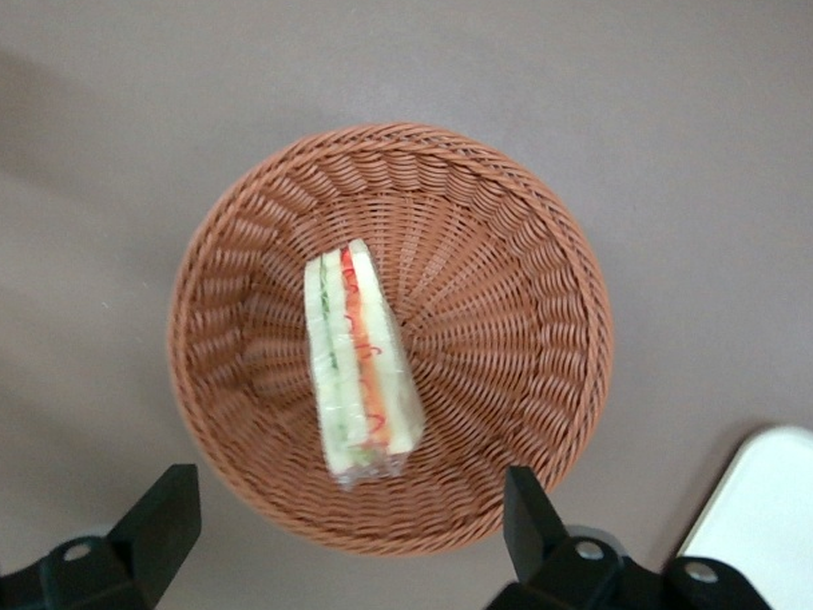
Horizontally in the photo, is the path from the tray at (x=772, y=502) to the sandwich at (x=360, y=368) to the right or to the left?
Left.
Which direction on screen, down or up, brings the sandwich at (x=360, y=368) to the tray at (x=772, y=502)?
Down.
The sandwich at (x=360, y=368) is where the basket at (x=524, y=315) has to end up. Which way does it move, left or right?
Left.
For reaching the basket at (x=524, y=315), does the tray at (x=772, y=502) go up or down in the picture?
Up.
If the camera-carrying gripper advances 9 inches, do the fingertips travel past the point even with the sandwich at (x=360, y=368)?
Yes.
